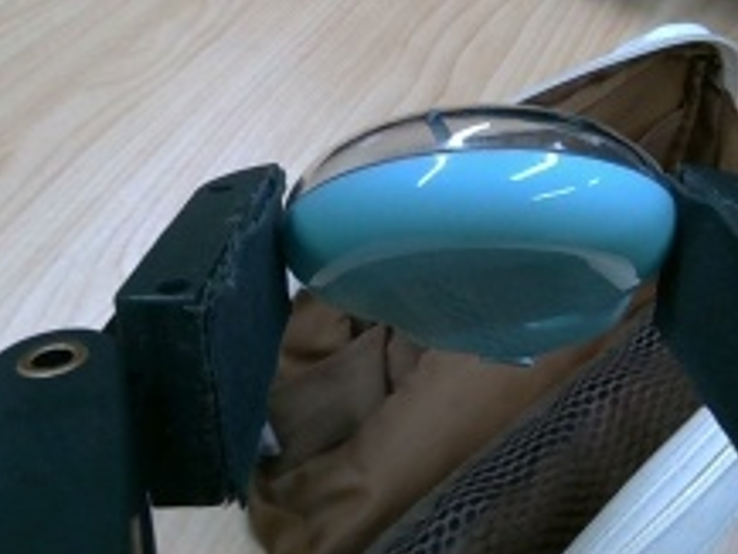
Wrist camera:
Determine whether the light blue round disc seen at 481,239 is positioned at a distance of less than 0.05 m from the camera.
nope
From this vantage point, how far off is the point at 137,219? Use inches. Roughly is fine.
About 12 in.
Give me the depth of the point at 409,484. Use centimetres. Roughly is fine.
I'd estimate 24 cm.
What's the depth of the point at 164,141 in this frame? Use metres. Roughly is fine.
Maybe 0.32 m.
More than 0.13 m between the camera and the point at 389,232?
nope
